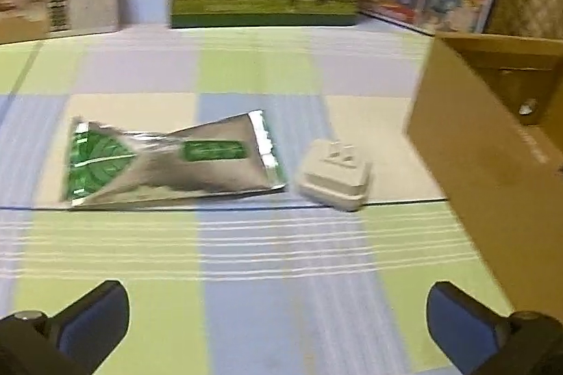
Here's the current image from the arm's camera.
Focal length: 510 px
### If the hand sits mid-frame, which side of it, right or left, has more room to spare because of the open cardboard box at (532, 168)?
left

### Suppose the open cardboard box at (532, 168) moved straight down the image without any sideways drift. Would it end up in the right half of the frame?
yes

